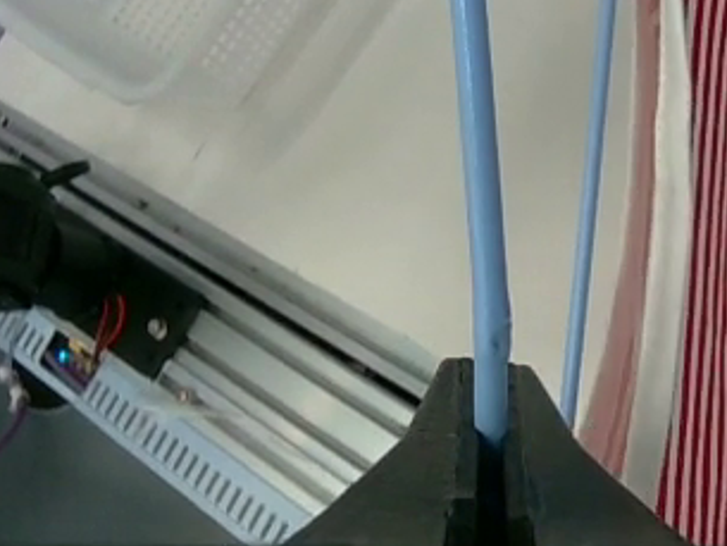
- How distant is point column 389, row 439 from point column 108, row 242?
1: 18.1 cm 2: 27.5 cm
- 2
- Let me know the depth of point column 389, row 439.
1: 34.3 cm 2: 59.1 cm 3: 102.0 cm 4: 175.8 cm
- 2
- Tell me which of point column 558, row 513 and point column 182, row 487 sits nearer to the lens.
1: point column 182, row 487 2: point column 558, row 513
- 2
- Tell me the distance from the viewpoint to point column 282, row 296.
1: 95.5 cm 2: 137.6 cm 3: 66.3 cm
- 3
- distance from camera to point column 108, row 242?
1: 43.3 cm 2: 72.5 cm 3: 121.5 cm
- 2
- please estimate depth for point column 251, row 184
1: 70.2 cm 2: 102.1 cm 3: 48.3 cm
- 1
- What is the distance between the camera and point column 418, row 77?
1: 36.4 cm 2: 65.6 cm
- 2
